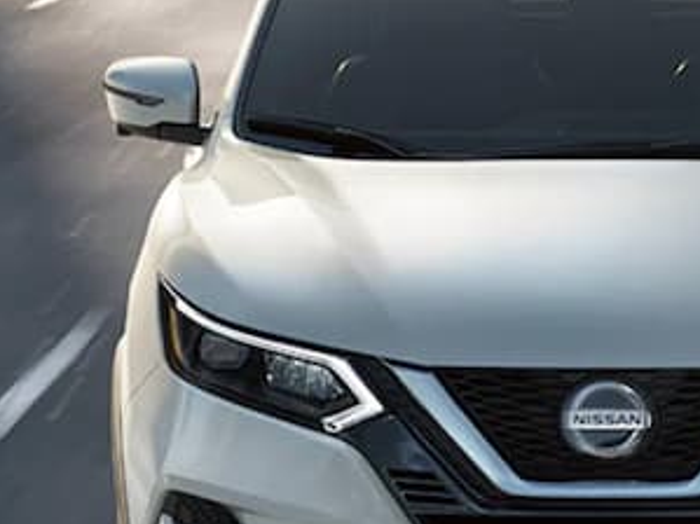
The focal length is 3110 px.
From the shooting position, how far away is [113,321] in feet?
38.7

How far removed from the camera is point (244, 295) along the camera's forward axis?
5414 mm

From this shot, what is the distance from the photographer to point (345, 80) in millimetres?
6646

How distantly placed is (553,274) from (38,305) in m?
7.02

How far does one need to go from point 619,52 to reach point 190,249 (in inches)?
53.6

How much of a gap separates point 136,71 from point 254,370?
1785mm

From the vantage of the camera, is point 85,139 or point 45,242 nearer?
point 45,242

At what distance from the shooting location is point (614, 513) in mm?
5052

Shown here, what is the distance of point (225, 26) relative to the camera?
1032 inches

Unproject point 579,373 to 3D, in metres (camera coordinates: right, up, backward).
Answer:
(0.37, -0.18, -5.07)

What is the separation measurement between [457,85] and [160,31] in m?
19.7

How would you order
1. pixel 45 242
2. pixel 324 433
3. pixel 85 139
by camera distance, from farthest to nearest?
pixel 85 139 → pixel 45 242 → pixel 324 433

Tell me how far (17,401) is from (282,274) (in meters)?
4.82

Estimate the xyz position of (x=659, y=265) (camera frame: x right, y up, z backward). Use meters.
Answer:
(0.53, -0.01, -5.36)

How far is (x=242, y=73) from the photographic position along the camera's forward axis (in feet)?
22.1

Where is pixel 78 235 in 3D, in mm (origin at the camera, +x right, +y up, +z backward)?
(-1217, 118, -14209)

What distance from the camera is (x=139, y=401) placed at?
18.3 feet

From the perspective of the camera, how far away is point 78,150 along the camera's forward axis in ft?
58.3

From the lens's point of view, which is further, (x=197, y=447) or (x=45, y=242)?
(x=45, y=242)

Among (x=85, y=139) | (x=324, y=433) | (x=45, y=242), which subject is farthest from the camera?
(x=85, y=139)

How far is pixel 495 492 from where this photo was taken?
16.6ft

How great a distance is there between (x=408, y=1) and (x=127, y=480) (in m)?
1.65
